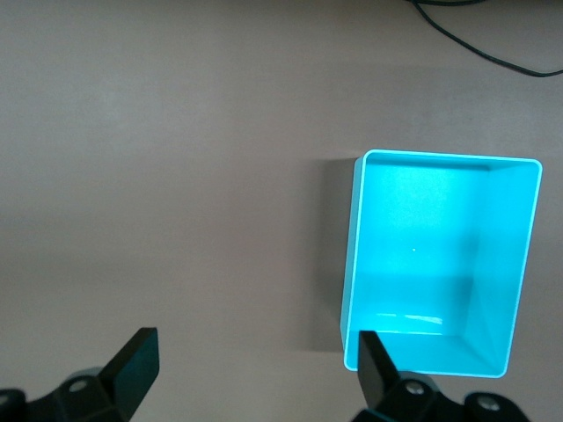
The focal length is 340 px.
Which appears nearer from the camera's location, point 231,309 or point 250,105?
point 250,105

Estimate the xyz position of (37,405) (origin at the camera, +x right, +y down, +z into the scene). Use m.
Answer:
(-0.076, 0.059, 0.104)

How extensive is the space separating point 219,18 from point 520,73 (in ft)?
1.55

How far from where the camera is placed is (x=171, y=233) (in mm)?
564

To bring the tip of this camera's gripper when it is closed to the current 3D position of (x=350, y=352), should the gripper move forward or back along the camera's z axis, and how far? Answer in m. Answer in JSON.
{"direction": "forward", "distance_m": 0.341}

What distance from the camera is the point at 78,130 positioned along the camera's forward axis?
538 mm

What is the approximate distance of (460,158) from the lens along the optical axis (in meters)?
0.46

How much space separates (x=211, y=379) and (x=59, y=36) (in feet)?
2.02

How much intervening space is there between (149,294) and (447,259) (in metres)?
0.51

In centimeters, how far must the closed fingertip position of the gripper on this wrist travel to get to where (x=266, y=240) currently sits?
40.3

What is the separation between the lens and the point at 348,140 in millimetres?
541

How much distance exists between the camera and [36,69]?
52.4 cm

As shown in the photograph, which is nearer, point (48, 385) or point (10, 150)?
point (10, 150)

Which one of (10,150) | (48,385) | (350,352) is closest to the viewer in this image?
(350,352)

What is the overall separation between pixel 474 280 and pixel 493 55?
362 mm

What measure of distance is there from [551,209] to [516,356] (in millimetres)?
265

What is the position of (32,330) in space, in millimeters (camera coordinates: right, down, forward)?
(-439, 206, 590)

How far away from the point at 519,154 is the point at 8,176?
0.83 m

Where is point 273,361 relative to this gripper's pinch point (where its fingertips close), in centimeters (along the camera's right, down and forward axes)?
(-0.8, 20.5, 43.6)

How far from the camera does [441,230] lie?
564 mm

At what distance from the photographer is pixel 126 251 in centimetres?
56.9

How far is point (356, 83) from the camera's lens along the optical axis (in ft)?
1.73

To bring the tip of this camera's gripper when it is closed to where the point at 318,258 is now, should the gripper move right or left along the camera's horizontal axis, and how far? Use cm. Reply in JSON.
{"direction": "right", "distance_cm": 6.8}

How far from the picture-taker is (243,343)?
594 millimetres

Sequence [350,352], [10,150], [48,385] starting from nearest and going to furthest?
1. [350,352]
2. [10,150]
3. [48,385]

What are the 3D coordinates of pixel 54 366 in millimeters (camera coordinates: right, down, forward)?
(-407, 274, 601)

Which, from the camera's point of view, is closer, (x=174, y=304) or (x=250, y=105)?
(x=250, y=105)
